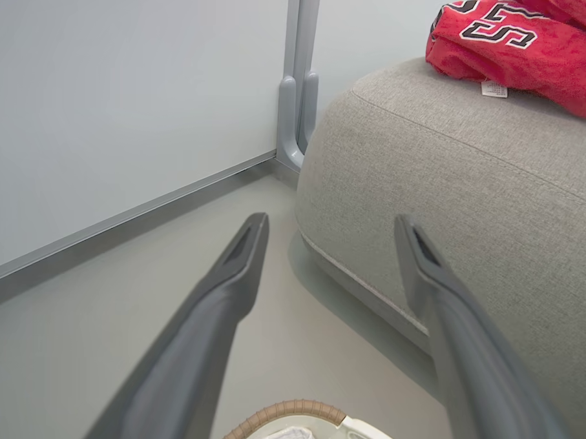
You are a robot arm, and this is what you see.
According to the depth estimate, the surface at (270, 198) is 69.5 centimeters from the camera.
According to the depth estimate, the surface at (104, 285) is 50.5 centimeters from the camera.
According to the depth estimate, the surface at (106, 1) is 35.2 centimeters from the camera.
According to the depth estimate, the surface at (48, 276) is 50.7 centimeters from the camera.
